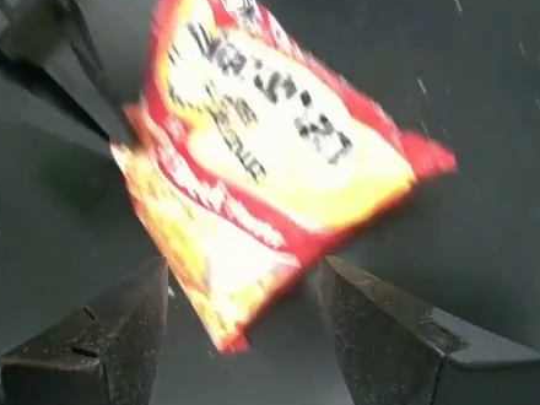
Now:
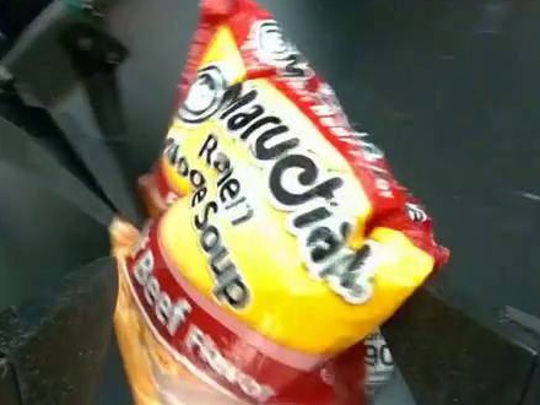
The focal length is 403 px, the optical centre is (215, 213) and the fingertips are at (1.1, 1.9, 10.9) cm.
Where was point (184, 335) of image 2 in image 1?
[224, 208]
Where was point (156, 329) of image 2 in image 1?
[199, 206]
